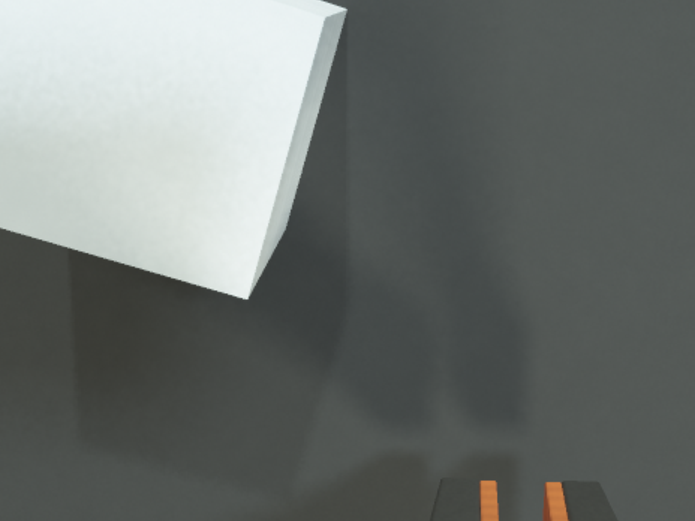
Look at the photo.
What is the distance between the camera and the cube located at column 146, row 105? Answer in cm. Roughly is fine. Leave out the unit.
11
Distance of the surface at column 8, row 397 from camera < 10 cm?
Nope.
Where along the depth axis is the surface at column 268, row 279, counting from the camera? Answer in cm. Roughly is fine. Leave out the unit.
15
If I'm looking through this camera, how far away is the surface at column 611, row 205? Answer in cm. Roughly is fine. Leave out the unit.
14
depth of the surface at column 355, row 86
Answer in cm. Roughly is fine. Leave out the unit.
14
Estimate how far from the lens the surface at column 667, row 488 is. Answer in cm. Roughly is fine. Leave out the unit.
16
Tell me the distance from the viewpoint to the surface at column 623, row 493. Answer in cm. Roughly is fine. Leave out the unit.
16
Is the surface at column 556, row 416 at less than 30 cm from the camera?
Yep.
